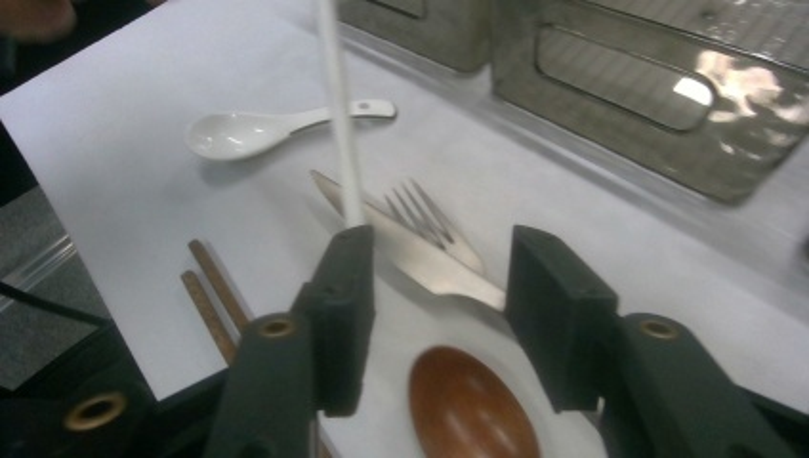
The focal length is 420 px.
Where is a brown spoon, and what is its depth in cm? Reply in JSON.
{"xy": [470, 418], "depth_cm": 15.8}
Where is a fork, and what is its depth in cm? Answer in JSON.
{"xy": [416, 212], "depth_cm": 22.9}
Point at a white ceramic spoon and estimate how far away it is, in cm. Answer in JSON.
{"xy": [228, 136], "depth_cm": 26.8}
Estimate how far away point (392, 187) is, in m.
0.241
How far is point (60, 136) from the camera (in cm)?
31.9
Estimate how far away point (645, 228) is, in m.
0.201
